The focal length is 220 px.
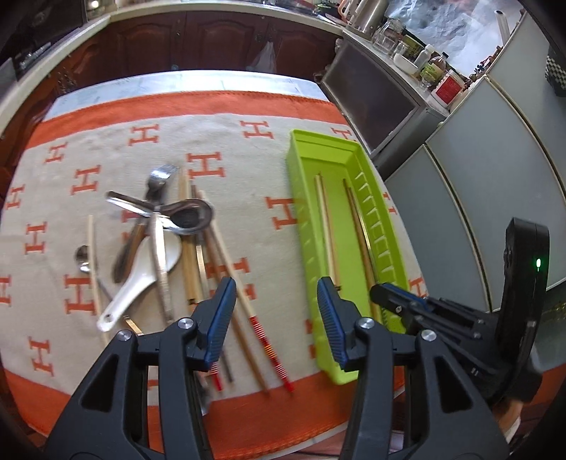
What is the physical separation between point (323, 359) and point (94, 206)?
31.1cm

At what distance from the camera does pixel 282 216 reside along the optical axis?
0.26m

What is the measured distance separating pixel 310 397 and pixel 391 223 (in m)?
0.23

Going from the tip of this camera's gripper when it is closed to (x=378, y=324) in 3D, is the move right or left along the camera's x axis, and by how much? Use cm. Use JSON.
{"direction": "right", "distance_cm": 4.2}

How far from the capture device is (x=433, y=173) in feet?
1.75

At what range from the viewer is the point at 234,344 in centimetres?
18.4

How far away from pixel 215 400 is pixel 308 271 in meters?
0.17

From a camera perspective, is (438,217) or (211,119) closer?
(211,119)

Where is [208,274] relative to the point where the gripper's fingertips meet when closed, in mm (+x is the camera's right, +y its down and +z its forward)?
(-69, 18, 77)

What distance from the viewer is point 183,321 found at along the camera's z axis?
0.260 feet

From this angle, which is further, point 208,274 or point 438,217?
point 438,217

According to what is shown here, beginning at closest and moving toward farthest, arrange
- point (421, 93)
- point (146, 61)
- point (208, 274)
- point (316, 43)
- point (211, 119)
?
point (208, 274)
point (211, 119)
point (421, 93)
point (146, 61)
point (316, 43)

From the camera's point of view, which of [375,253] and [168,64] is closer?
[375,253]

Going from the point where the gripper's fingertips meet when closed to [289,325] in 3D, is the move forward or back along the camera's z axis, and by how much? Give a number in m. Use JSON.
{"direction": "forward", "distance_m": 0.076}

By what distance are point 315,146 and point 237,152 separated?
112 mm

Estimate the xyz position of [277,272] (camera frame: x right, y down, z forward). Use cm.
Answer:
(0.0, 5.4, 23.0)

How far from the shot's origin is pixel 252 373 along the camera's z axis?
0.570 feet

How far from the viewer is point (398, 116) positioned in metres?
0.61

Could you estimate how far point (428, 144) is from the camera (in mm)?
538

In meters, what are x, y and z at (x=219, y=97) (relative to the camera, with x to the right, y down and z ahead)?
(-0.103, -0.223, 0.335)

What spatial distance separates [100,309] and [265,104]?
1.311 ft

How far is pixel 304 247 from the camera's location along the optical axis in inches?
9.45

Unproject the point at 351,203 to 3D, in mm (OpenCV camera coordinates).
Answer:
(107, -26, 300)

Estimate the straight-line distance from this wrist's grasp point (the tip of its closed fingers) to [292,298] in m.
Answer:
0.10

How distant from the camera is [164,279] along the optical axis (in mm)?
184

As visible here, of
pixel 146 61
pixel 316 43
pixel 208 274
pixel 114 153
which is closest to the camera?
pixel 208 274

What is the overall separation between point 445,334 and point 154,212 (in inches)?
10.73
